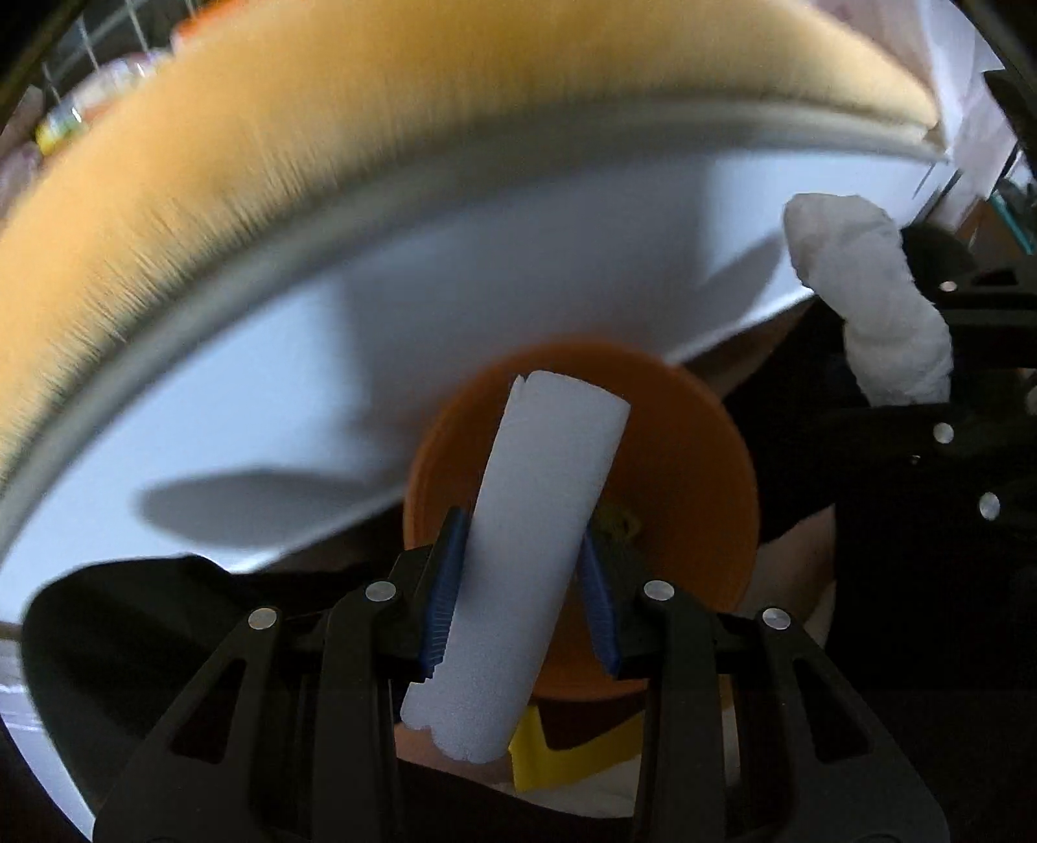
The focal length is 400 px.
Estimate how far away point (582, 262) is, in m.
0.226
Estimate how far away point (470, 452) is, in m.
0.290
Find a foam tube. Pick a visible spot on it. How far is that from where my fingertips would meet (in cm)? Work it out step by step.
Where the fingertips would meet: pixel (520, 525), depth: about 13.1 cm
Foam tube: pixel (559, 431), depth: about 10.2 cm
Forward = object depth - fingertip depth = 10.2 - 13.1 = -2.9 cm
Right of the fingertips: about 1.0 cm
Down from the fingertips: about -3.2 cm
Distance = sqrt(forward^2 + right^2 + down^2) = sqrt((-2.9)^2 + 1.0^2 + (-3.2)^2) = 4.4 cm
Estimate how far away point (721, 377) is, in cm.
52.7
